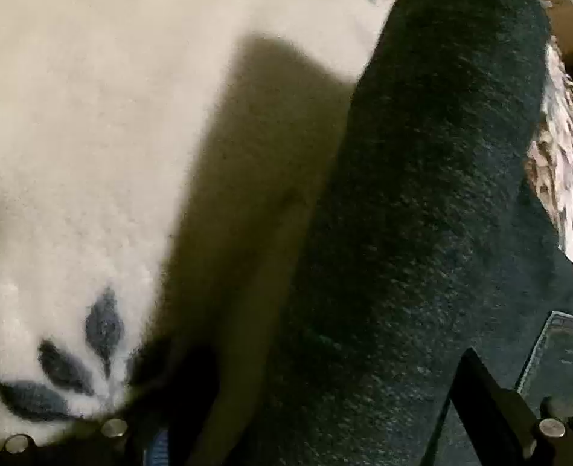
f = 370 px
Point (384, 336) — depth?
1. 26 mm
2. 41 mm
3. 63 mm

3

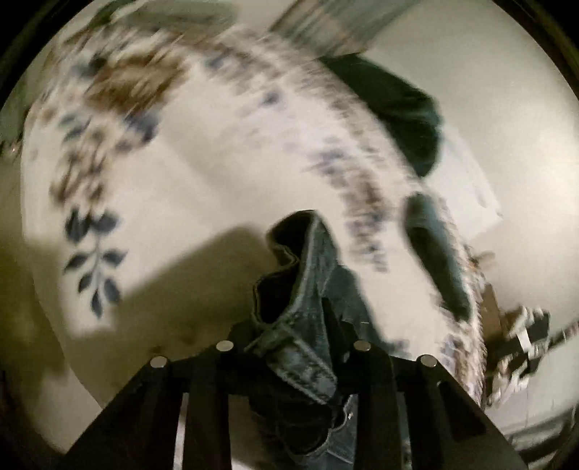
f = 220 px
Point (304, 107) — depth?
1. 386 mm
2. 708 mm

1

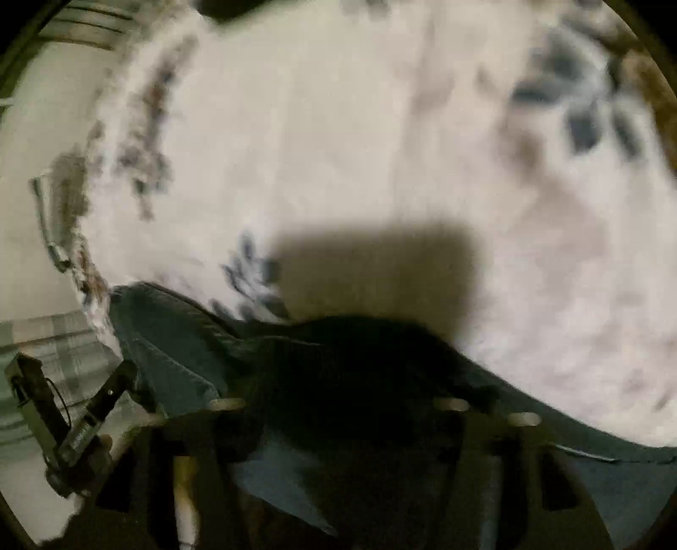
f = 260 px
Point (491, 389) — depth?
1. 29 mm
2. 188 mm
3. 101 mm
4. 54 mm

3

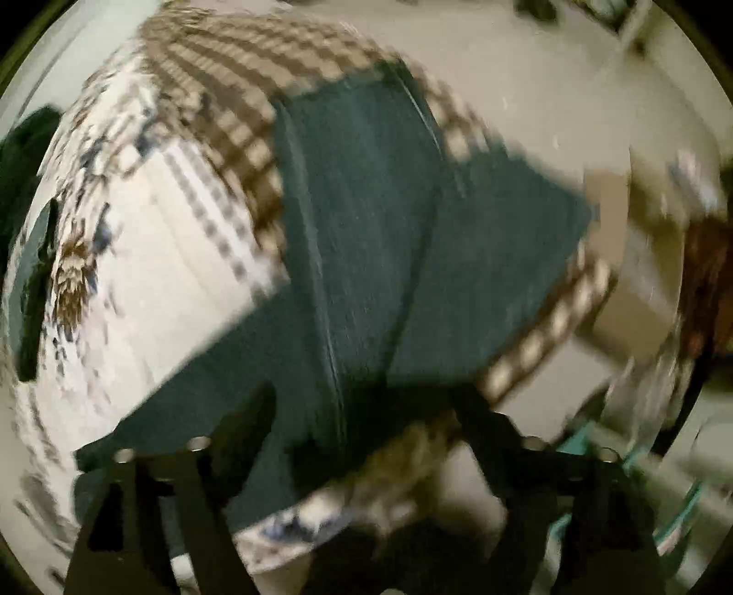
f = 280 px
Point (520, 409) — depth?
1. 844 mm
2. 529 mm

2

